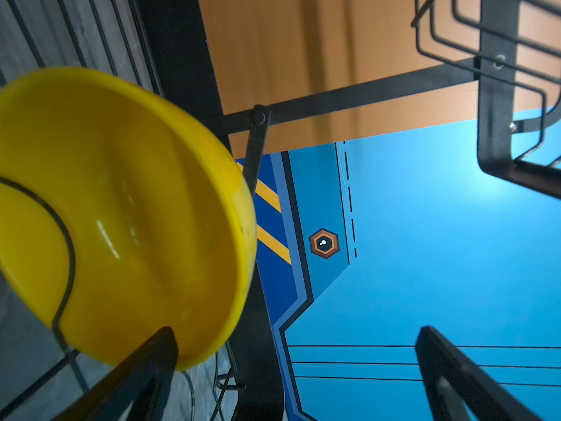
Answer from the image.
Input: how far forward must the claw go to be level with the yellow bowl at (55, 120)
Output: 2.6 cm
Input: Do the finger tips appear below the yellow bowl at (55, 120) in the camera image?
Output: yes
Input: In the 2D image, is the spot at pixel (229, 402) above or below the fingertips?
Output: below
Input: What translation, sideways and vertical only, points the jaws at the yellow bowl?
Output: left by 8.5 cm, then up by 7.4 cm
